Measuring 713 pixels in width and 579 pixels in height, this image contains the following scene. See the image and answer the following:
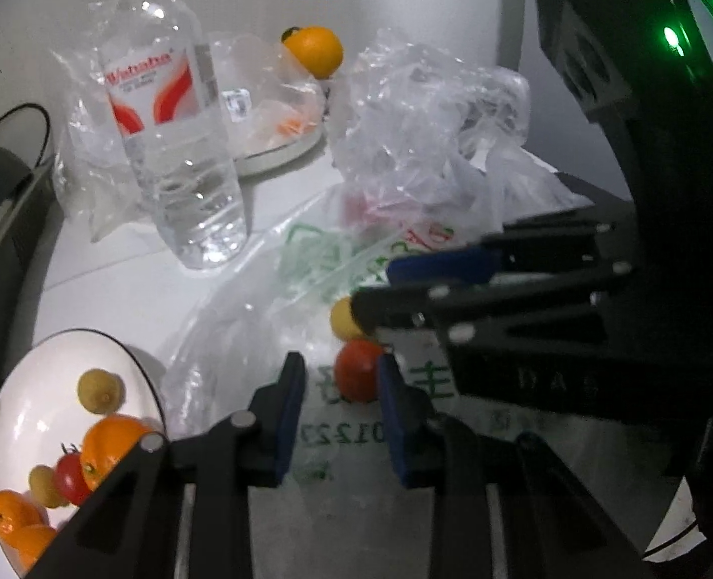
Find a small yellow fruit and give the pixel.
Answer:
(343,317)

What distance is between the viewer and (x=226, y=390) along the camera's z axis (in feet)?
0.359

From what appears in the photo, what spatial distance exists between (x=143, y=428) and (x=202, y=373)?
0.044 meters

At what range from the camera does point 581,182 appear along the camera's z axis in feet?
0.878

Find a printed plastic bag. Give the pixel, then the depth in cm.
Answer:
[341, 434], 13.2 cm

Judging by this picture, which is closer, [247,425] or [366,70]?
[247,425]

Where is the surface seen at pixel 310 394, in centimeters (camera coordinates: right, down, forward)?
(-2.2, 5.3, 14.6)

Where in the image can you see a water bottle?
(176,128)

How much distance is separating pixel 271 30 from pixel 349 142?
1.286 ft

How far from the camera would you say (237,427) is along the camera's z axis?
2.86 inches

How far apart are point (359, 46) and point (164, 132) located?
50.3cm

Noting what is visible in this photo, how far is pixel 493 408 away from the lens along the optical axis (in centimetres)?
13.9

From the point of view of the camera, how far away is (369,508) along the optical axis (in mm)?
109

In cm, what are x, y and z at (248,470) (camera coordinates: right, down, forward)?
(-2.7, 4.6, 6.5)

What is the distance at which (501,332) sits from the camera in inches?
2.60

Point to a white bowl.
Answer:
[30, 374]

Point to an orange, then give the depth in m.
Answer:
[316,51], 0.329 m

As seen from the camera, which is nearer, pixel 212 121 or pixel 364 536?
pixel 364 536

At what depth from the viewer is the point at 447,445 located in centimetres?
6.9

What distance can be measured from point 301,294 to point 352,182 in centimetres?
8.0

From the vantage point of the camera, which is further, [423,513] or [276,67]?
[276,67]

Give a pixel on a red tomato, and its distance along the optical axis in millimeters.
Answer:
(357,370), 133 millimeters

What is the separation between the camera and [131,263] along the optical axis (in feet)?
0.684
